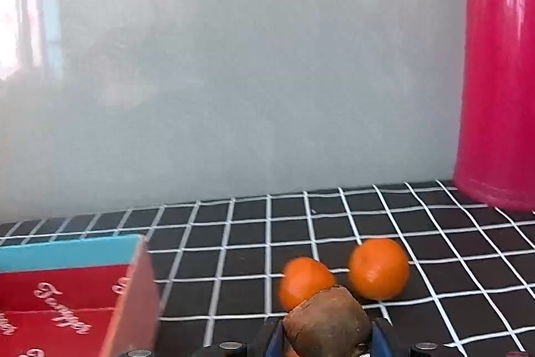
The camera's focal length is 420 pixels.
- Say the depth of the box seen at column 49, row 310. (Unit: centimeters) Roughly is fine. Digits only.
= 26
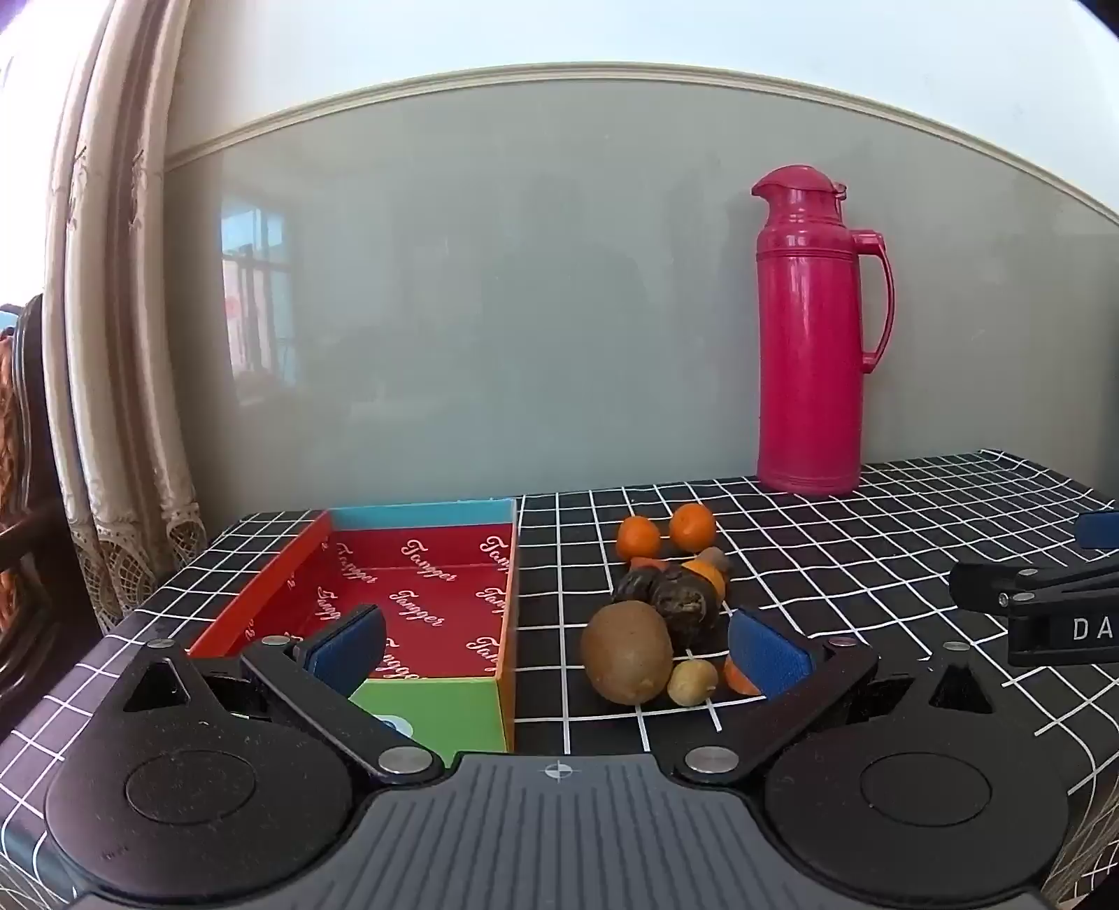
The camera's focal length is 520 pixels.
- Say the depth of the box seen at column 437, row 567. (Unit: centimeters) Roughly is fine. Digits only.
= 44
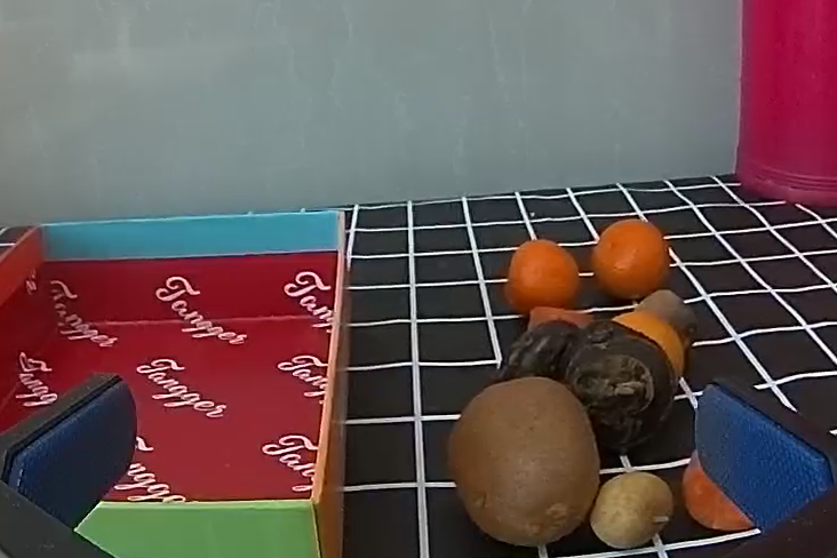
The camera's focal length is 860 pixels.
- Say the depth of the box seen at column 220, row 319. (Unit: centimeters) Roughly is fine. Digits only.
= 44
